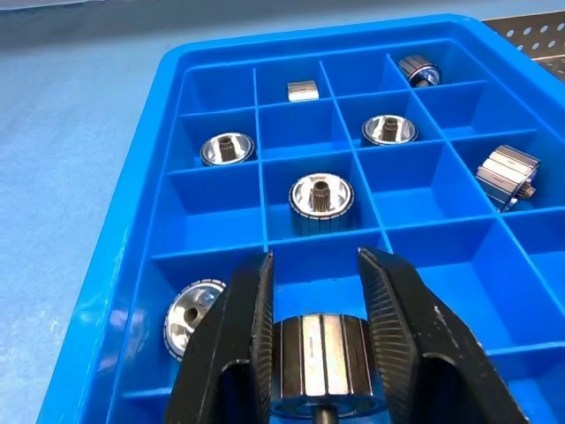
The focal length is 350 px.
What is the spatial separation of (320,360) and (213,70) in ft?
0.655

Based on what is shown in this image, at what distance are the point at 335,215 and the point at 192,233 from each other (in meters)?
0.078

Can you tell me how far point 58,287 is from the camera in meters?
0.183

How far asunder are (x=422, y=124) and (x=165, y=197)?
145 millimetres

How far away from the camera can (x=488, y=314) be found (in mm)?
148

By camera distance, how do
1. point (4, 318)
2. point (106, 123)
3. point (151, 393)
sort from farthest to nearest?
point (106, 123)
point (4, 318)
point (151, 393)

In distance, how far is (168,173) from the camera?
0.172 m

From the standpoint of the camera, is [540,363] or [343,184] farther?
[343,184]

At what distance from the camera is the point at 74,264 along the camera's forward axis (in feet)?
0.631

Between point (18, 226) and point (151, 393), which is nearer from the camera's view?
point (151, 393)

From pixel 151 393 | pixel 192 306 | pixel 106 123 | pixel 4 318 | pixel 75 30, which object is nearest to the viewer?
pixel 151 393

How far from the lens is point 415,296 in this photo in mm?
74

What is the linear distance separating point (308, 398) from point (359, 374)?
0.015m

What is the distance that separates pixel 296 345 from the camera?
97 mm

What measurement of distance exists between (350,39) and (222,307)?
21.1 centimetres

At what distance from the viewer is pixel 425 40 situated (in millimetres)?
233

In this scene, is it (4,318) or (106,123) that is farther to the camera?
(106,123)

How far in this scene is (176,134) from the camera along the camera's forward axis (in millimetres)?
193

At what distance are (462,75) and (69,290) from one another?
0.271m

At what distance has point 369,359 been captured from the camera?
0.319 ft

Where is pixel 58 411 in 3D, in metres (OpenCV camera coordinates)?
(-0.055, 0.049, 0.085)

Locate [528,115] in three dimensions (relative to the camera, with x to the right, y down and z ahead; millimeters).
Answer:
(127, -51, 178)

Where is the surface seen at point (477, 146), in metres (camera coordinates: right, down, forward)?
(0.101, -0.035, 0.180)
